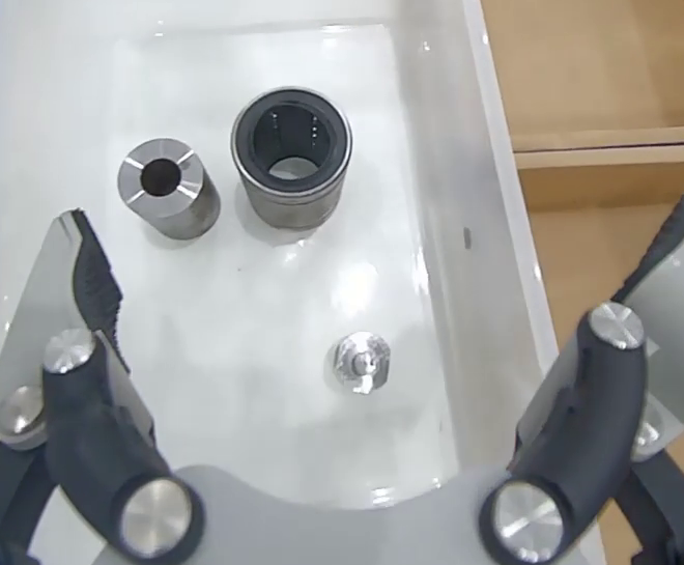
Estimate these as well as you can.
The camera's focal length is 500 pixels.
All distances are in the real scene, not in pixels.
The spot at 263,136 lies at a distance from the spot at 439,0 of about 4.2 inches.
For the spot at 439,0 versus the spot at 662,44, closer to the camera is the spot at 439,0.
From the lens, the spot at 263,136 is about 8.6 inches away.
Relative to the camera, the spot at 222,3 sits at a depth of 9.8 inches.
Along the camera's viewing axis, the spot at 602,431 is 2.9 inches out.
